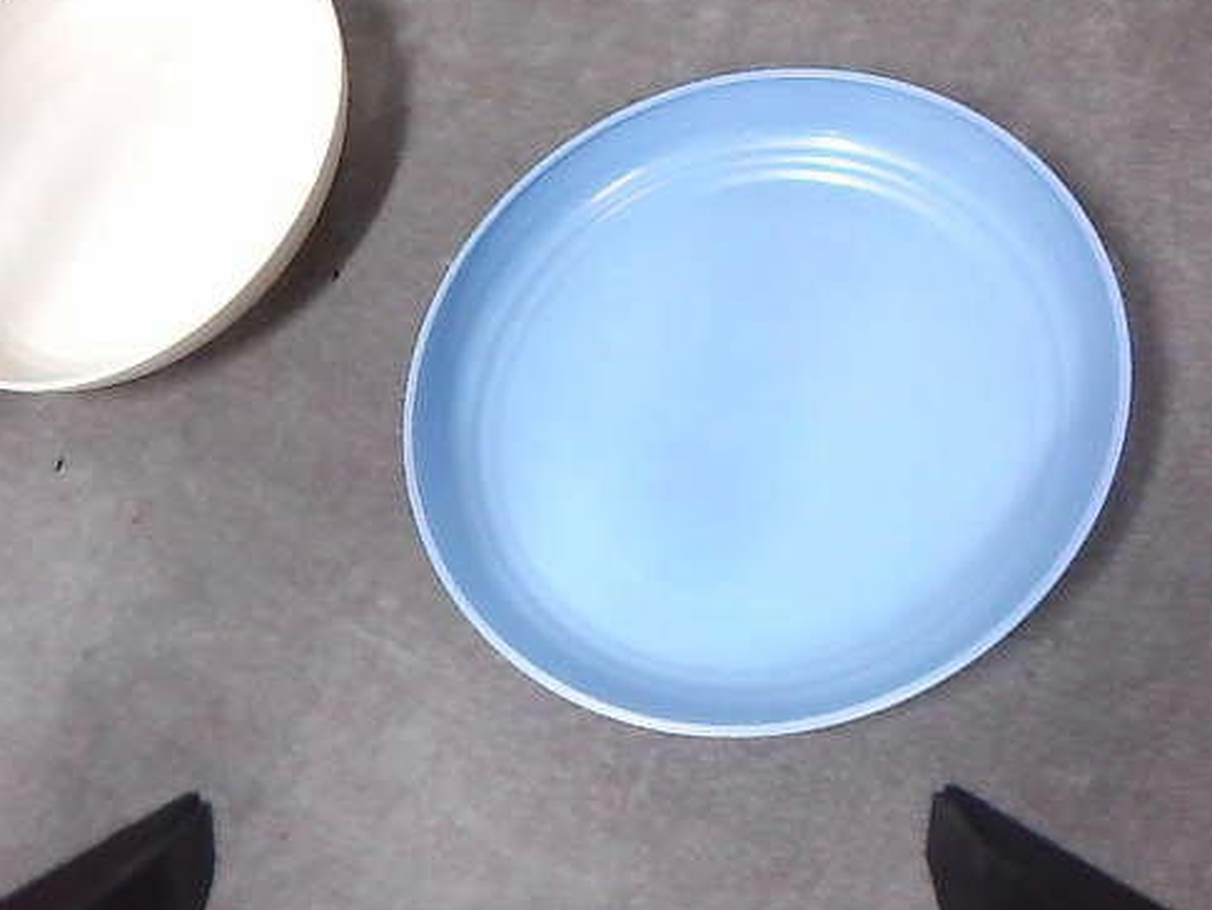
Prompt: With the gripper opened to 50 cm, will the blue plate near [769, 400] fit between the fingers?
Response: yes

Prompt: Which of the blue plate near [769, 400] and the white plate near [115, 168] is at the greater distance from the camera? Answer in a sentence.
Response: Between the blue plate near [769, 400] and the white plate near [115, 168], the object deeper in the scene is the white plate.

